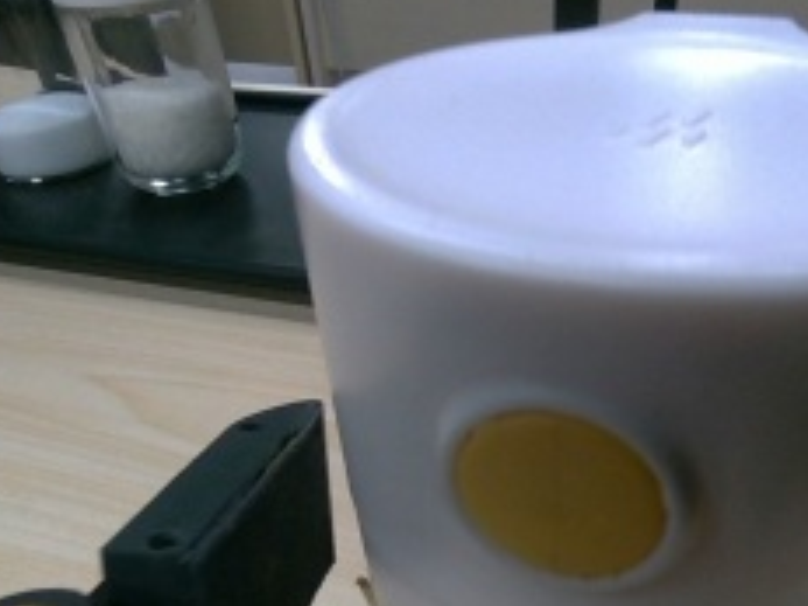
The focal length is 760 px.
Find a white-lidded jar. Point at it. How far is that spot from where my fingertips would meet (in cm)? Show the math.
Where the fingertips would meet: at (580, 455), depth ≈ 11.2 cm
White-lidded jar: at (138, 19), depth ≈ 30.1 cm
Forward = object depth − fingertip depth = 30.1 − 11.2 = 18.9 cm
Right of the fingertips ≈ -16.1 cm
Down from the fingertips ≈ -16.0 cm
Total distance = √(forward² + right² + down²) = √(18.9² + (-16.1)² + (-16.0)²) = 29.5 cm
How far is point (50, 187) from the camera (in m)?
0.363
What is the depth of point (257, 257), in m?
0.304
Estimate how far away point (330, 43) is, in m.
1.734
